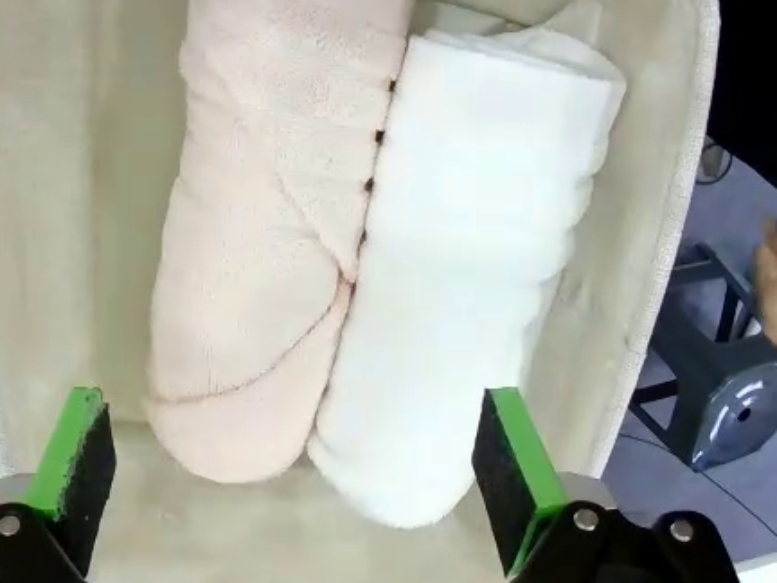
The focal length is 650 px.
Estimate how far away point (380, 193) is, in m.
0.221
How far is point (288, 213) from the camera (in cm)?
21.8
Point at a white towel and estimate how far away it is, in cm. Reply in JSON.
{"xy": [475, 254], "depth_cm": 22.0}
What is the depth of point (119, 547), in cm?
26.5
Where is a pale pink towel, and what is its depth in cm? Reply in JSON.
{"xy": [270, 200], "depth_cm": 21.5}
